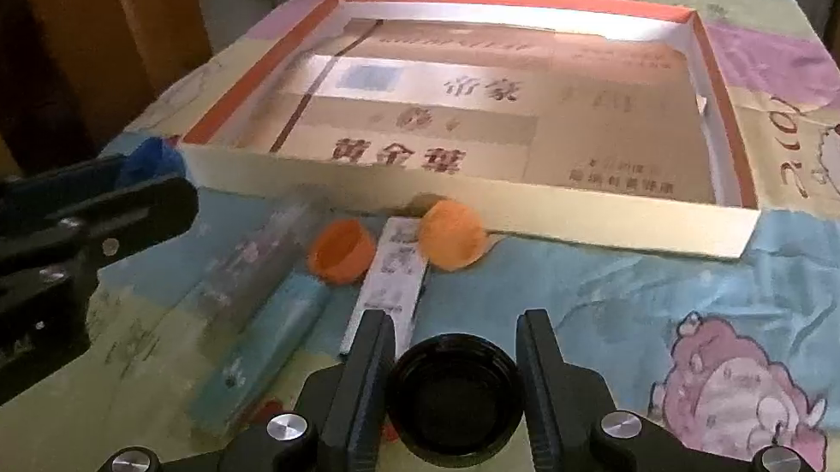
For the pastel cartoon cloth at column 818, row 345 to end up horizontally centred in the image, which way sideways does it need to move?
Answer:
Left.
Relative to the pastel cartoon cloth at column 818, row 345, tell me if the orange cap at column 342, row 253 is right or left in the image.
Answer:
Left.
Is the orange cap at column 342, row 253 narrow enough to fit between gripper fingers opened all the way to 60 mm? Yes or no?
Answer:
Yes.
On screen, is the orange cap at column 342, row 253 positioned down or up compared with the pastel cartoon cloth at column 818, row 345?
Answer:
Up.
